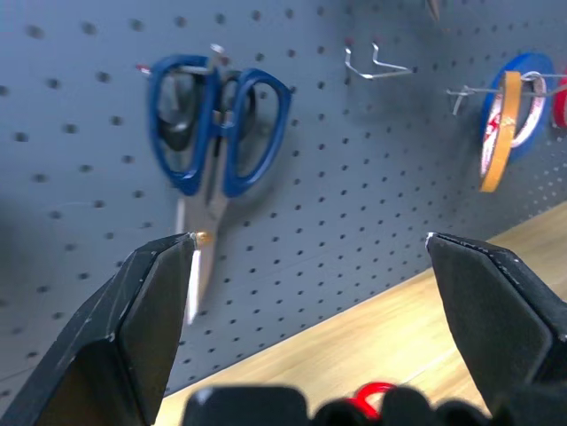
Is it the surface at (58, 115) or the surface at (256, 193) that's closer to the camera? The surface at (58, 115), I think.
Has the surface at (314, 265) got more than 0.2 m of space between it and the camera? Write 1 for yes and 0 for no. 1
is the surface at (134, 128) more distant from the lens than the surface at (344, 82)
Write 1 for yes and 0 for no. 0
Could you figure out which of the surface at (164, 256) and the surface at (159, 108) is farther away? The surface at (159, 108) is the more distant one.
